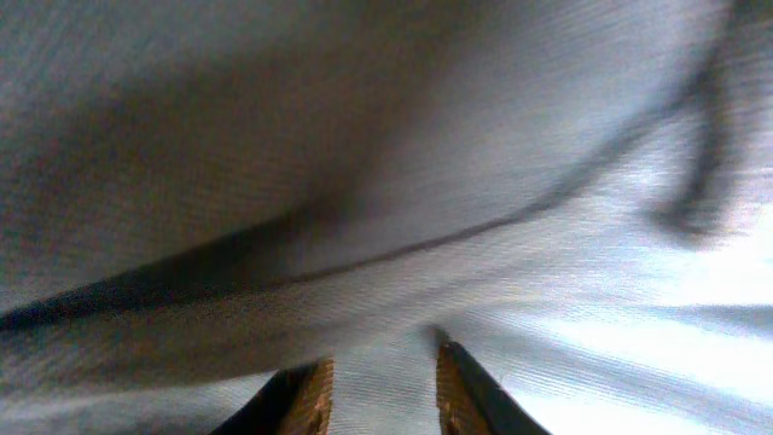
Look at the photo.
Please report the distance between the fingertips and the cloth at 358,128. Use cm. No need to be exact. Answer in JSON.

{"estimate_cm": 5}

